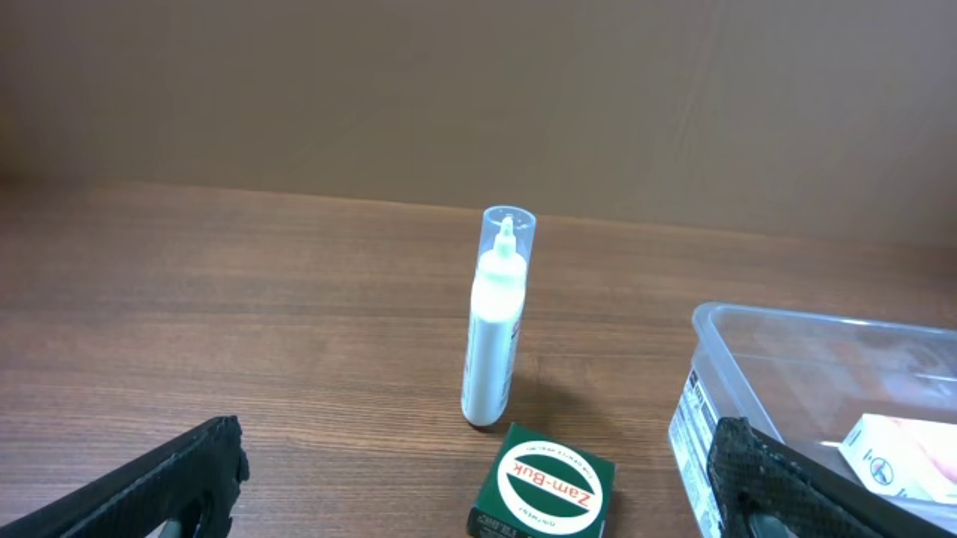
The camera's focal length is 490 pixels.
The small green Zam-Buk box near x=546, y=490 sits 18.3 centimeters from the gripper's fingertips.
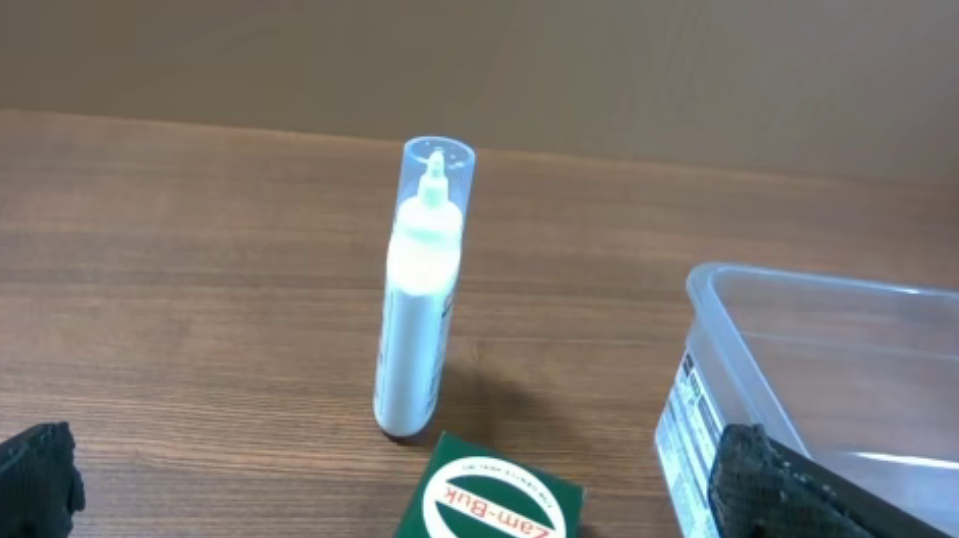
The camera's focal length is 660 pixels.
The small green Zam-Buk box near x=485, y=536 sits 18.0 centimeters from the gripper's fingertips.
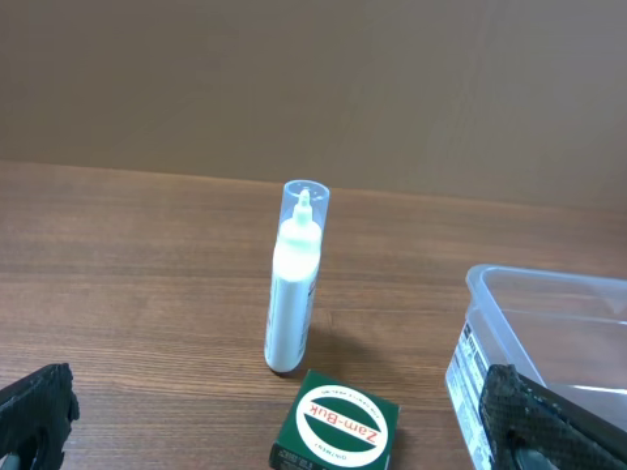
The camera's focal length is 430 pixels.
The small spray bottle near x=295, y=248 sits 17.9 centimeters from the gripper's fingertips.
